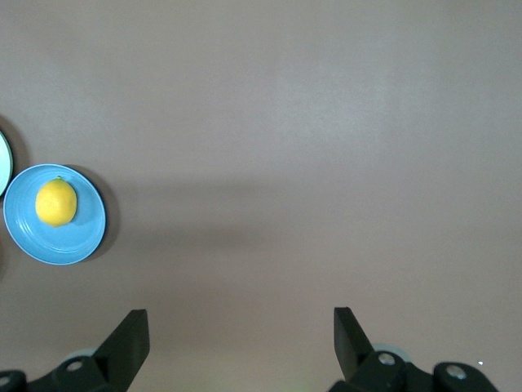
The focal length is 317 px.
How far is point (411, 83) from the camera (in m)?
0.55
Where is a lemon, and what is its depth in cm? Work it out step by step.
Pixel: (56, 203)
Edge pixels: (40, 219), (72, 188)
Span in the image = sqrt((72 - 40)^2 + (219 - 188)^2) = 45 px
Physical span ≈ 7.6 cm
Distance = focal length * physical span / span in the image = 317 * 7.6 / 45 = 53.5 cm
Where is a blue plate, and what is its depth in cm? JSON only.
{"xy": [79, 237], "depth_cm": 61.7}
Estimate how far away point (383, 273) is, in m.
0.61
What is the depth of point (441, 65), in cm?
54.7
